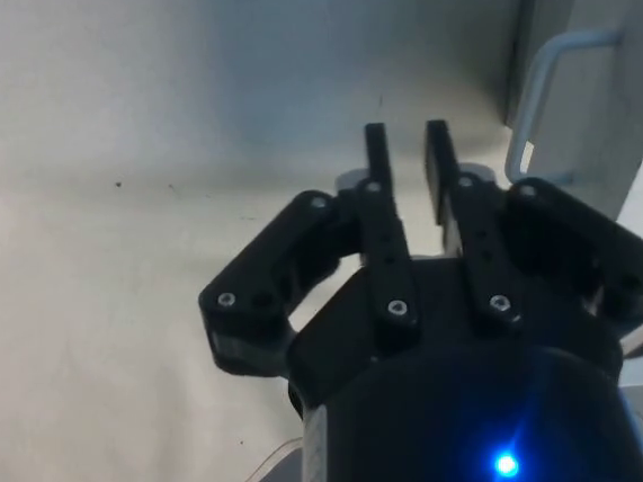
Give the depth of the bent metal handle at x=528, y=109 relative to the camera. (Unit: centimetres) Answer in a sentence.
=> The bent metal handle at x=528, y=109 has a depth from the camera of 26.0 cm.
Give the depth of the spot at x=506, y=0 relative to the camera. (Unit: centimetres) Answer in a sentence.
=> The spot at x=506, y=0 has a depth from the camera of 49.4 cm.
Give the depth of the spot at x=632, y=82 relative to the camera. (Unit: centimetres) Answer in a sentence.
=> The spot at x=632, y=82 has a depth from the camera of 23.8 cm.
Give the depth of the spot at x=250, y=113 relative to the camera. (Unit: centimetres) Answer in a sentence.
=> The spot at x=250, y=113 has a depth from the camera of 43.8 cm.
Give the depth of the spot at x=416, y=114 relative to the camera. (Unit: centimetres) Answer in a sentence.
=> The spot at x=416, y=114 has a depth from the camera of 51.5 cm.
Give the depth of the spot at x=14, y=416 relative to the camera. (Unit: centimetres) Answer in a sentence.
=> The spot at x=14, y=416 has a depth from the camera of 48.3 cm.
